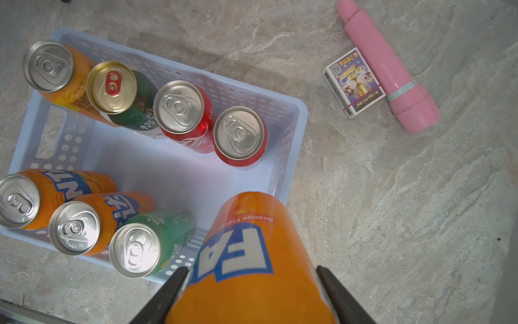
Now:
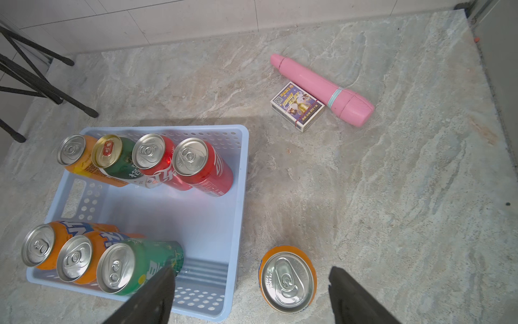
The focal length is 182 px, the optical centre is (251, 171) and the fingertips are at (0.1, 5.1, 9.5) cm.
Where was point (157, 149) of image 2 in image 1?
[192, 108]
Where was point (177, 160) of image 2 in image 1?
[221, 133]
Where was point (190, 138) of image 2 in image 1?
[240, 106]
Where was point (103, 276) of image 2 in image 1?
[118, 257]
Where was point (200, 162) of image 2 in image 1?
[250, 144]
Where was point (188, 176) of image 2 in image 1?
[233, 160]
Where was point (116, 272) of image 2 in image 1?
[135, 256]
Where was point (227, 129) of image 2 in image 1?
[281, 100]
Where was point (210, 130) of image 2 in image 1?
[257, 93]
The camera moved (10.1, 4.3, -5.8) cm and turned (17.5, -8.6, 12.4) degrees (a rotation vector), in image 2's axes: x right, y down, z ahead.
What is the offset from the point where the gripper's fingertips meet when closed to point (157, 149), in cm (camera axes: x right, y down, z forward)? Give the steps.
Same point in image 1: (192, 108)
Lens distortion: small
With the camera's turn undone = (192, 108) rotated by (-17.5, 8.6, -12.4) degrees = (218, 177)
Parallax in x = 218 - 157 = 61 px
Pixels from centre = 218 - 251 = -33 px
Depth = (focal length × move right - pixels from centre × move ahead) / parallax = (182 × 10.1 - (-33) × (-5.8)) / 61 = (1838.2 - 191.4) / 61 = 1646.8 / 61 = 27.0 cm
Right of the camera ≈ -13.9 cm
Down from the camera ≈ -3.1 cm
Offset = (right, down, depth) - fingertips = (-13.9, -3.1, 27.0) - (0.1, 5.1, 9.5) = (-14.0, -8.2, 17.5) cm
Between the fingers? no
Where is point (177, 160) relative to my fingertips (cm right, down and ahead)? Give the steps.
Same point in image 1: (221, 133)
Lens distortion: small
With the camera's turn undone = (221, 133) rotated by (-17.5, 8.6, -12.4) degrees = (247, 193)
Parallax in x = 247 - 177 = 70 px
Pixels from centre = 247 - 251 = -4 px
Depth = (focal length × move right - pixels from centre × move ahead) / parallax = (182 × 10.1 - (-4) × (-5.8)) / 70 = (1838.2 - 23.2) / 70 = 1815 / 70 = 25.9 cm
Right of the camera ≈ -10.5 cm
Down from the camera ≈ -1.4 cm
Offset = (right, down, depth) - fingertips = (-10.5, -1.4, 25.9) - (0.1, 5.1, 9.5) = (-10.6, -6.5, 16.4) cm
Between the fingers? no
